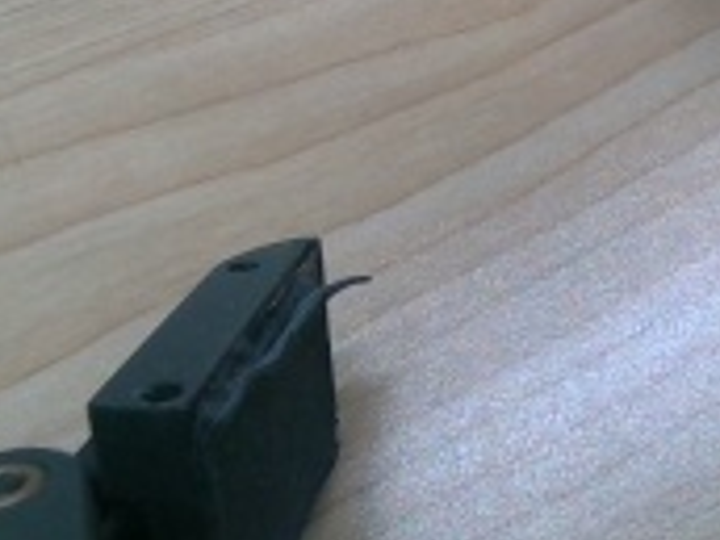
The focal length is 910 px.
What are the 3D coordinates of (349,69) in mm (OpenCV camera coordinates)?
(-1, -29, 135)

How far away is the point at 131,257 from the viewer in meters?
0.124

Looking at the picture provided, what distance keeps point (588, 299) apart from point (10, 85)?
8.7 cm

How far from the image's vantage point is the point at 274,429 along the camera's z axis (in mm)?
81

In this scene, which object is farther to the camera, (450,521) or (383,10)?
(383,10)

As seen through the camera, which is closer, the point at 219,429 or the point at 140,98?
the point at 219,429

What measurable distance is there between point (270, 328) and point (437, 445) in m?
0.031

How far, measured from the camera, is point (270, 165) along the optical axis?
128 millimetres

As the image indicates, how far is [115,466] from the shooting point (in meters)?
0.071

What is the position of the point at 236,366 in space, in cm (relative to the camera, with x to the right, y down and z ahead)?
(-1.0, 0.8, 7.7)

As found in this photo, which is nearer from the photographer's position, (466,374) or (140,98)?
(466,374)

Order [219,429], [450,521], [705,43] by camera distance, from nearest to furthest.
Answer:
1. [219,429]
2. [450,521]
3. [705,43]

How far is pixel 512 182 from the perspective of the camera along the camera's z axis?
12.2 cm

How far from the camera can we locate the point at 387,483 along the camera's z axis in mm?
104

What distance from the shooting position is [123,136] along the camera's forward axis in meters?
0.134

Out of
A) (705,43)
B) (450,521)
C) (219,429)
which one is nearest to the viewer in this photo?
(219,429)

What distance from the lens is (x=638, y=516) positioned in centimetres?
9.8

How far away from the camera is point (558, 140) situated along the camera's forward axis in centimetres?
12.5

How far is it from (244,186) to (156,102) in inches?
0.77

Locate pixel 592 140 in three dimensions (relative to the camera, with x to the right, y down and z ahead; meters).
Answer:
(0.032, -0.018, 0.124)

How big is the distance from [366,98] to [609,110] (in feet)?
0.113

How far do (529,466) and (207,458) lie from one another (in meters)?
0.046

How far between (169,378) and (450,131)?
67 millimetres
